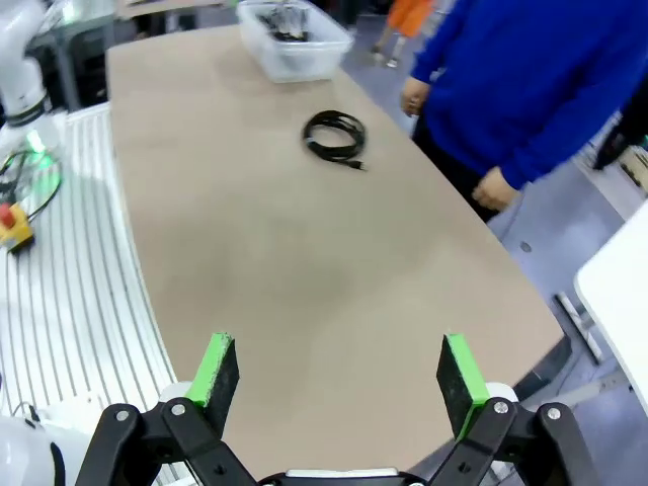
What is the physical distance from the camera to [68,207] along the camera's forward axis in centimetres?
67.8

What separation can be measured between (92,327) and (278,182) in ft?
1.410

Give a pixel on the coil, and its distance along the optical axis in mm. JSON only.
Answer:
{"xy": [336, 135], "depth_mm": 734}

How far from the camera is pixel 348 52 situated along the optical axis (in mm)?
2973

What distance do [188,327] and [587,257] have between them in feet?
8.253

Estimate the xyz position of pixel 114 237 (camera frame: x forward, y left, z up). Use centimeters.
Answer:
(66.4, 43.3, 3.2)

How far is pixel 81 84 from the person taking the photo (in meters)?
1.758

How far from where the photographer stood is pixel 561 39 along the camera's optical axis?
1.775ft

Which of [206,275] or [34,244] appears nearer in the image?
[206,275]

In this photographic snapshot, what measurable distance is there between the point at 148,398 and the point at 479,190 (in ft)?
2.832

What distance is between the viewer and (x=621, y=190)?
2.752 m

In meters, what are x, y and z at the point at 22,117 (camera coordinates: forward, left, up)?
(0.618, 0.733, 0.326)

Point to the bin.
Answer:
(295, 38)

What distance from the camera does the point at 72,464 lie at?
1.044 ft

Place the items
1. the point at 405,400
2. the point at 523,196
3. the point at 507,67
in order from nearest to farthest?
the point at 405,400 < the point at 507,67 < the point at 523,196

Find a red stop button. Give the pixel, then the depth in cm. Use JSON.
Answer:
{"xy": [9, 223], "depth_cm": 54.2}

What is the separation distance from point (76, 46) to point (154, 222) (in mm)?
2455

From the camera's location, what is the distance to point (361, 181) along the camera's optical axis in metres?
0.667

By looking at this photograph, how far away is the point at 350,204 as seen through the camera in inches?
24.78
